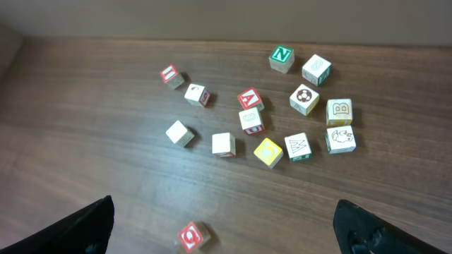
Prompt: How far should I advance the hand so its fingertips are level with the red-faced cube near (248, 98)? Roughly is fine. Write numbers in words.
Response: twenty-eight centimetres

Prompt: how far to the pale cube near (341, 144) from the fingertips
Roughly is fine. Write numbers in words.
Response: twenty-six centimetres

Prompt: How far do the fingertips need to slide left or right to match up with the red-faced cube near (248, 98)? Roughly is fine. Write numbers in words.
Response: right: four centimetres

